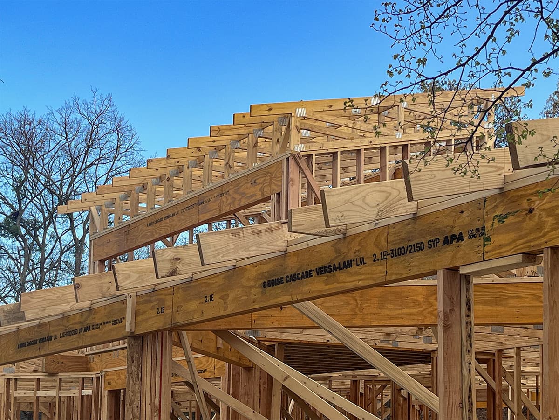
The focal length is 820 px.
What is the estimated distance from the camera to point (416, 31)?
5.03 meters

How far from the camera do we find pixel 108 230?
65.9 ft

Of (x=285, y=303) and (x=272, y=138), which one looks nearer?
(x=285, y=303)

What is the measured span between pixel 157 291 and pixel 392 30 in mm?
4527

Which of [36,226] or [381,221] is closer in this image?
[381,221]

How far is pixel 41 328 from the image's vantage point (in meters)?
10.2

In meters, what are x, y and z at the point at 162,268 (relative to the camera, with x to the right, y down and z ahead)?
(-1.04, 0.52, 7.32)

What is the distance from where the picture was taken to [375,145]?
14.5m

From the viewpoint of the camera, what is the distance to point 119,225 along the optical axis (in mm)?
19578

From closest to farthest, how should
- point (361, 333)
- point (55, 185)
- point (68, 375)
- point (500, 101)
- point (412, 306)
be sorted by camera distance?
point (500, 101) → point (412, 306) → point (361, 333) → point (68, 375) → point (55, 185)

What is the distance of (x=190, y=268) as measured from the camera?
739 centimetres

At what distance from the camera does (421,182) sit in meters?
5.36

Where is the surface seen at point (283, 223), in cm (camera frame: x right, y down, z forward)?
(3, 11, 694)

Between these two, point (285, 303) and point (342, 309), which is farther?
point (342, 309)

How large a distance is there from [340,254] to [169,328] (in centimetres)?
268

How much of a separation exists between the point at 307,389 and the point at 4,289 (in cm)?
2771

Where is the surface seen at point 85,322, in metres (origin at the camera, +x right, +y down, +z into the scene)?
(-2.26, 1.30, 9.54)

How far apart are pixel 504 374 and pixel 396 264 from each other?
31.8 ft

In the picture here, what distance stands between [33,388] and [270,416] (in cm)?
1119

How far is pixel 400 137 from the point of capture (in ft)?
49.1

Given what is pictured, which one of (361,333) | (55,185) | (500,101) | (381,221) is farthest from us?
(55,185)

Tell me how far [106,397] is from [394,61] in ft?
44.1

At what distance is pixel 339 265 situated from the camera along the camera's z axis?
6.37m
